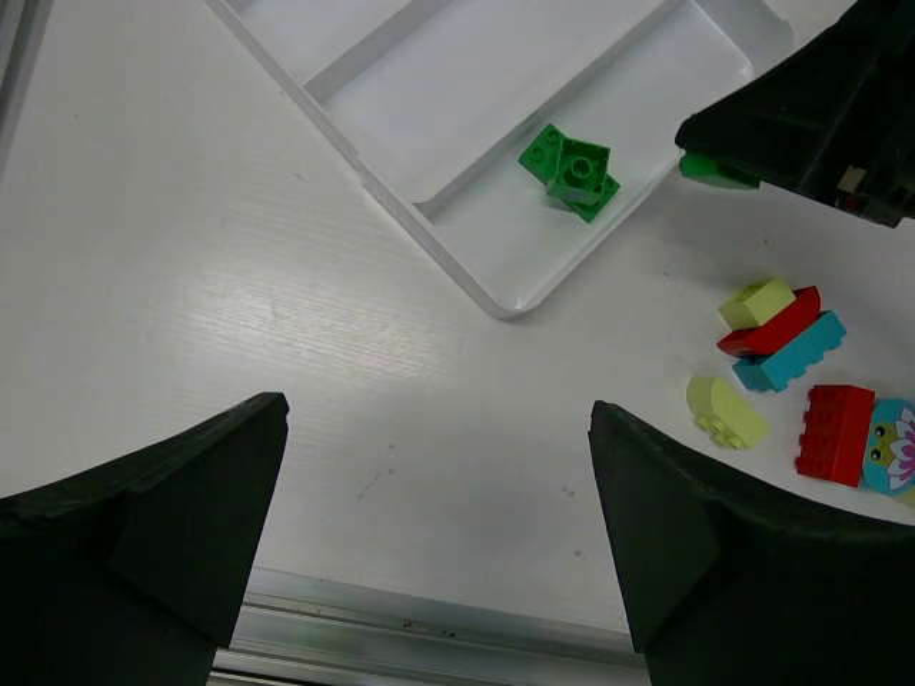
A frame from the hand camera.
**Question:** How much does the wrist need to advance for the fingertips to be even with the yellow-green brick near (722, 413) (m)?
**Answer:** It's 0.109 m.

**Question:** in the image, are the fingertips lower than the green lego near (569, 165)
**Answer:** Yes.

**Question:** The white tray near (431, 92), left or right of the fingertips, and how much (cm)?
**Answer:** For the white tray near (431, 92): 1.4 cm to the left.

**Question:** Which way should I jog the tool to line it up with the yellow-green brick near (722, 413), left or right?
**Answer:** The yellow-green brick near (722, 413)? right.

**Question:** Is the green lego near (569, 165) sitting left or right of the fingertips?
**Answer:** Right!

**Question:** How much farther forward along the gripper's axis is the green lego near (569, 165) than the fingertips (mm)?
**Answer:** About 221 mm along the axis.

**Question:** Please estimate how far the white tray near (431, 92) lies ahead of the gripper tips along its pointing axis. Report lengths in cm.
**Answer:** That'd be 28.2 cm.

